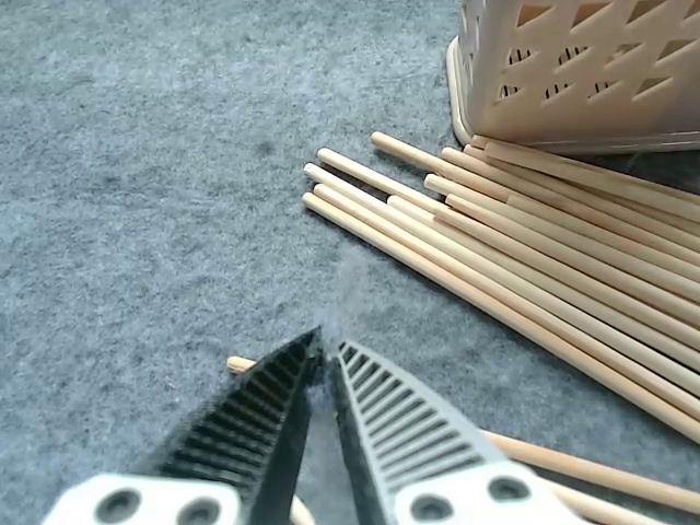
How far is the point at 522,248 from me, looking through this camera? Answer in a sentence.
The distance from the camera to the point at 522,248 is 6.9 inches.
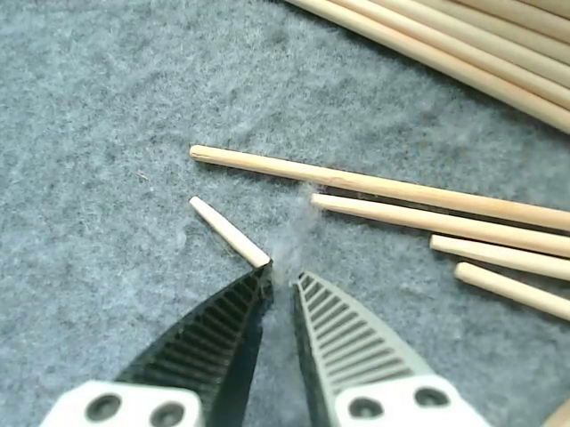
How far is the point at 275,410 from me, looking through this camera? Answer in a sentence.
The distance from the camera to the point at 275,410 is 5.4 inches.
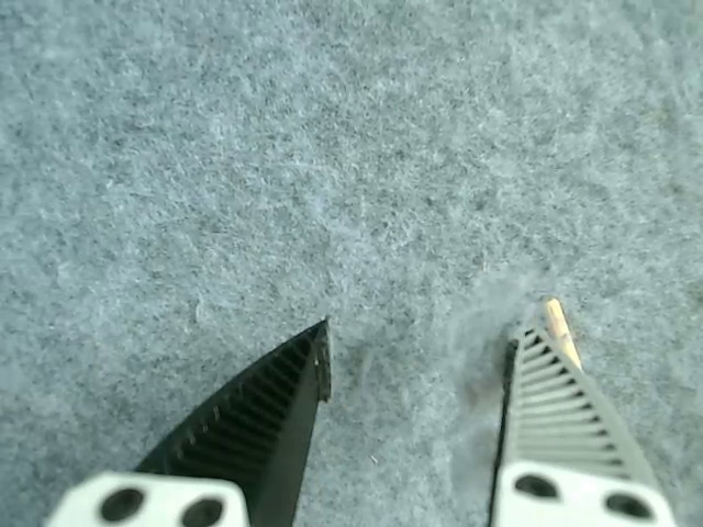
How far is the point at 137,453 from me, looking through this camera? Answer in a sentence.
The distance from the camera to the point at 137,453 is 6.3 inches.
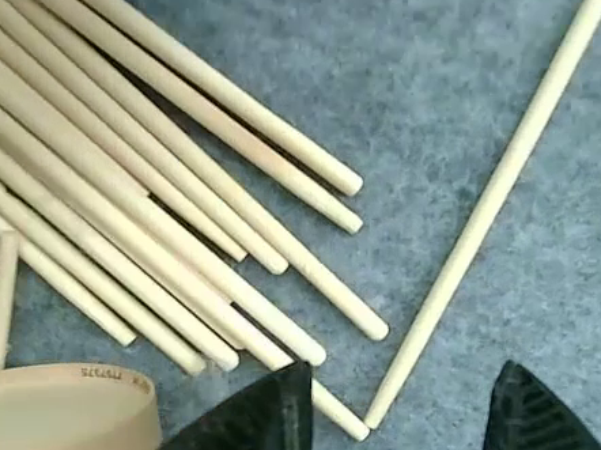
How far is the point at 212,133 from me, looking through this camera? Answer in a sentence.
The distance from the camera to the point at 212,133 is 6.3 inches.
